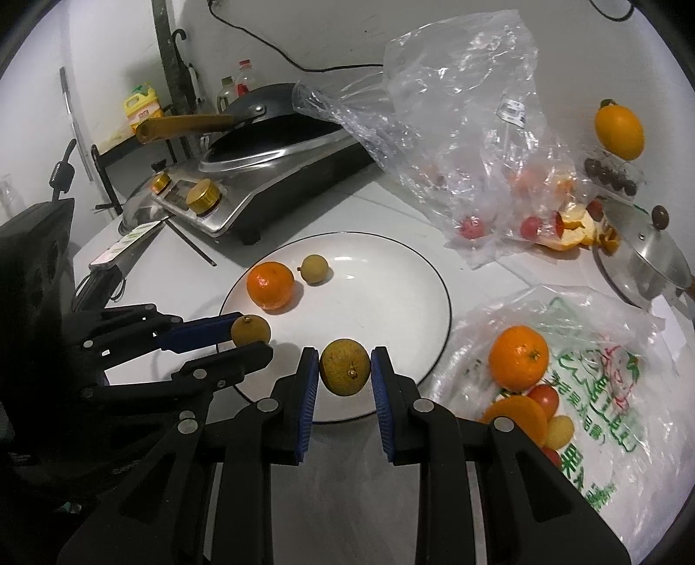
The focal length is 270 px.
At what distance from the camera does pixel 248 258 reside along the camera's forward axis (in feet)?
0.99

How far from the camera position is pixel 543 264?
23.3cm

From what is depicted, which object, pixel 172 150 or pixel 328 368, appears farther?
pixel 172 150

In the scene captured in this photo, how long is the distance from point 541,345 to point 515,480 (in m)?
0.12

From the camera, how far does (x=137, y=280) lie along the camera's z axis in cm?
31.3

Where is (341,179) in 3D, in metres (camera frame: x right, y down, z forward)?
(-0.004, -0.166, 0.402)

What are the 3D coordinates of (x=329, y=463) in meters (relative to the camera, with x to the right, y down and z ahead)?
(-0.009, 0.111, 0.137)

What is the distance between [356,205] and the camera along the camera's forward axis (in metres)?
0.35

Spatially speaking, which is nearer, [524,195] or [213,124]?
[524,195]

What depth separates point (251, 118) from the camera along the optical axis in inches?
14.56

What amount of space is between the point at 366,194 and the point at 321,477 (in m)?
0.35

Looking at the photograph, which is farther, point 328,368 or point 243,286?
point 243,286

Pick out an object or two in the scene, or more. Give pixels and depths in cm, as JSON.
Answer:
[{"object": "white plate", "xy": [426, 278], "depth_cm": 20.4}]

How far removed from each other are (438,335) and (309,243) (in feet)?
0.48

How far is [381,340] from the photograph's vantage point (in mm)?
194

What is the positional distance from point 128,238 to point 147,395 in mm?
431

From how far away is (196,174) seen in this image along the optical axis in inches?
13.55

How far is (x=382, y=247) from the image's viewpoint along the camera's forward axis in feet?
0.79
